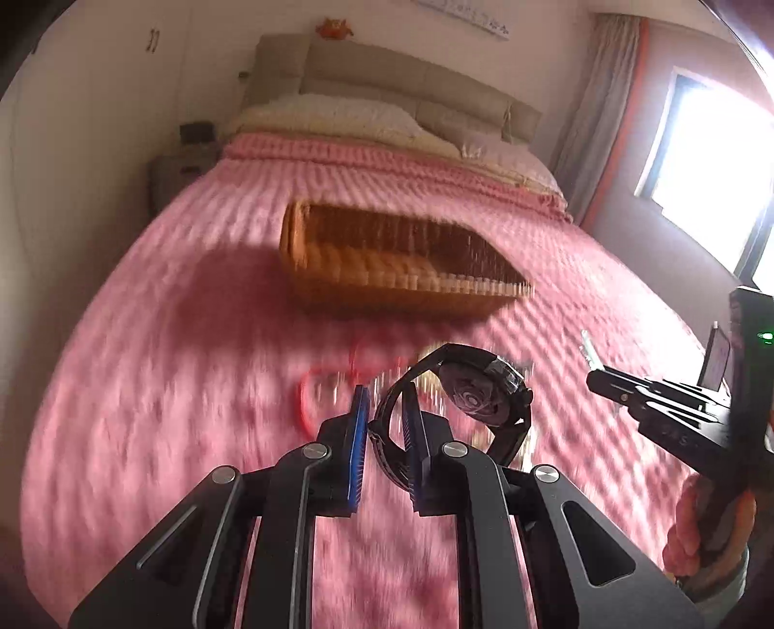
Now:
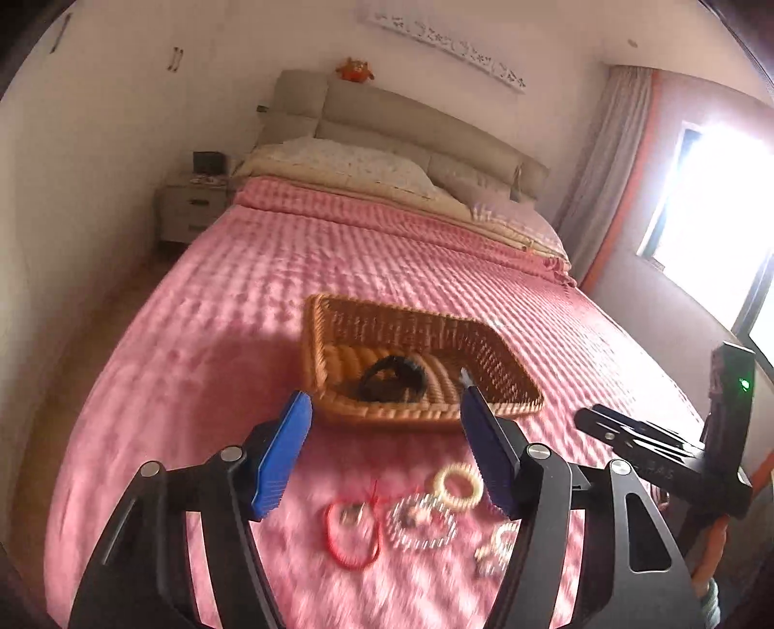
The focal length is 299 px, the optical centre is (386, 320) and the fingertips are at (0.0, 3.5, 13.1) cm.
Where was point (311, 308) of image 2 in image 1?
[292, 211]
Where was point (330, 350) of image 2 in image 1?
[311, 248]
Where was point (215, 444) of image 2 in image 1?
[195, 331]
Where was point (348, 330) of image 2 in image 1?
[330, 234]
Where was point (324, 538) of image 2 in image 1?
[297, 413]
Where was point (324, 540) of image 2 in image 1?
[296, 415]
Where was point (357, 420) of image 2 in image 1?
[333, 291]
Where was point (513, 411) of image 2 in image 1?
[498, 292]
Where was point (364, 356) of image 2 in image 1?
[347, 253]
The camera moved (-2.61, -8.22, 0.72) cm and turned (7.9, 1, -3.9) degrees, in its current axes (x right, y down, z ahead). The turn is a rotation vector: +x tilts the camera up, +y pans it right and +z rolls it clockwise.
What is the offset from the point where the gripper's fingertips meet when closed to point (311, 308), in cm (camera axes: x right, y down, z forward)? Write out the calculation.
In image 1: (292, 211)
Lens distortion: too large to triangulate
Depth ≈ 34.2 cm
Right of the camera ≈ -8.8 cm
Down from the camera ≈ -1.3 cm
Offset = (right, down, depth) - fingertips = (-8.8, -1.3, 34.2) - (0.0, 3.5, 13.1) = (-8.8, -4.8, 21.1) cm
Is that point where the fingertips would close? no
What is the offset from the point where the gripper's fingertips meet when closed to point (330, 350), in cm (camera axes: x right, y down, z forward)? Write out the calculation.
In image 1: (311, 248)
Lens distortion: small
With the camera's turn undone = (311, 248) rotated by (-7.9, -1, 3.9) degrees = (311, 285)
Parallax in y = 285 - 350 = -65 px
Pixels from centre = 285 - 320 = -35 px
Depth = (focal length * move down - pixels from centre * move ahead) / parallax = (299 * (-8.22) - (-35) * 0.72) / (-65) = (-2457.78 - (-25.2)) / (-65) = -2432.58 / (-65) = 37.4 cm
Right of the camera ≈ -7.2 cm
Down from the camera ≈ 3.8 cm
Offset = (right, down, depth) - fingertips = (-7.2, 3.8, 37.4) - (0.0, 3.5, 13.1) = (-7.2, 0.3, 24.3) cm
Is that point where the fingertips would close? no
